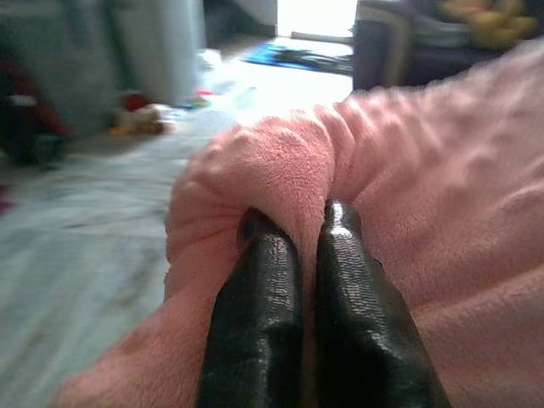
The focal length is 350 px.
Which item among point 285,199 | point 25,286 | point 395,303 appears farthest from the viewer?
point 25,286

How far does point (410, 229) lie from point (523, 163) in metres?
0.049

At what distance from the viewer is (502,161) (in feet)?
0.381

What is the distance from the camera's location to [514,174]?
0.360ft

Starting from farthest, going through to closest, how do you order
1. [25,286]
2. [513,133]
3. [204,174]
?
[25,286] > [513,133] > [204,174]

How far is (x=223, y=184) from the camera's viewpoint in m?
0.099

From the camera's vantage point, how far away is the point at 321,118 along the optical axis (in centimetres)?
11.8

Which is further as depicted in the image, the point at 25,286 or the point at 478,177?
the point at 25,286

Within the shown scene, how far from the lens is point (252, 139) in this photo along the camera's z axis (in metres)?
0.101

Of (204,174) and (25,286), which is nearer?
(204,174)

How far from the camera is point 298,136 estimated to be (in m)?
0.102

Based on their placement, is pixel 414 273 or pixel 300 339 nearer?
pixel 300 339

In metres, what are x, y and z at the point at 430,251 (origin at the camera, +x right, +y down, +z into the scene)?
(0.042, 0.013, 0.094)

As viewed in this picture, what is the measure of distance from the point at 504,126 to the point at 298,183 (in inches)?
3.87

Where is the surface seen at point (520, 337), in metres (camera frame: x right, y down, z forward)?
(0.051, 0.028, 0.071)

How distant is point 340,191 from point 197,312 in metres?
0.055

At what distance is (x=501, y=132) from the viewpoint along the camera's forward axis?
13.0 centimetres

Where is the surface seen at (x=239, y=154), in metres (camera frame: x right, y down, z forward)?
(-0.010, -0.014, 0.099)

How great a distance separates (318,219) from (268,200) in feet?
0.043

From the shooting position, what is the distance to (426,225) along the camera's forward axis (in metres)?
0.100

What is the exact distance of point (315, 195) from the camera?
8.5 centimetres

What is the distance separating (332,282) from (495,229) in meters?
0.056

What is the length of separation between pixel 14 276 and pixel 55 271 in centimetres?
11.4
